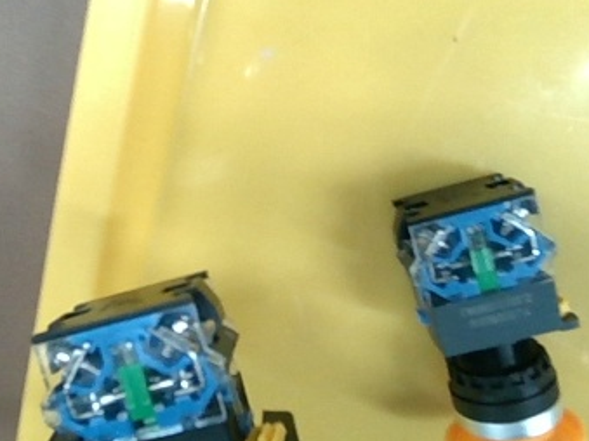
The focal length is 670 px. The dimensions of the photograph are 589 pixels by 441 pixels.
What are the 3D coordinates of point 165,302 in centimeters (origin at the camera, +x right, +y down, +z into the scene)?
(-2.6, 1.7, 13.6)

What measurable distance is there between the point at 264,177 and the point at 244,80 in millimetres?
29

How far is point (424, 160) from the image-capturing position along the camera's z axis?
0.660 feet

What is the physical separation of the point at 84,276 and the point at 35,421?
5.0cm

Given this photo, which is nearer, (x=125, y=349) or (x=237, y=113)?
(x=125, y=349)

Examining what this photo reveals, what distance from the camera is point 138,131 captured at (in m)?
0.18

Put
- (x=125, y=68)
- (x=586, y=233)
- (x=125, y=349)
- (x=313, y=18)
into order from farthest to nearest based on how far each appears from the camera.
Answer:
(x=586, y=233), (x=313, y=18), (x=125, y=68), (x=125, y=349)

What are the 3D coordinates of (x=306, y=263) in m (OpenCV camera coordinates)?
(0.003, 0.013, 0.209)

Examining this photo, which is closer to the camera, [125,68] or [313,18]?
[125,68]

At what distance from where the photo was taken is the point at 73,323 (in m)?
0.14

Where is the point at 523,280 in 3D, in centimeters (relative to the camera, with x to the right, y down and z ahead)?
(6.0, 1.6, 18.3)

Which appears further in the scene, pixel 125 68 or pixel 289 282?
pixel 289 282

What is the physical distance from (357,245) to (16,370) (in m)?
0.12

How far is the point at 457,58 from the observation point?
19.3cm

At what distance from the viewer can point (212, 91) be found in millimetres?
194

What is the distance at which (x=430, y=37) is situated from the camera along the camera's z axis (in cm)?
19.2

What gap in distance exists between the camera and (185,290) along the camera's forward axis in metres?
0.14

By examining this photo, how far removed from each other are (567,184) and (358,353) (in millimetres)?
80

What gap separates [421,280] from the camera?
184mm

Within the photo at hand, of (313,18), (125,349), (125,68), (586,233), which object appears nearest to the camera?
(125,349)

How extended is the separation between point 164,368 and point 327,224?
85 millimetres

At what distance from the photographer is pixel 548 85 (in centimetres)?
19.6

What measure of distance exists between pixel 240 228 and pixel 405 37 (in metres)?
0.07
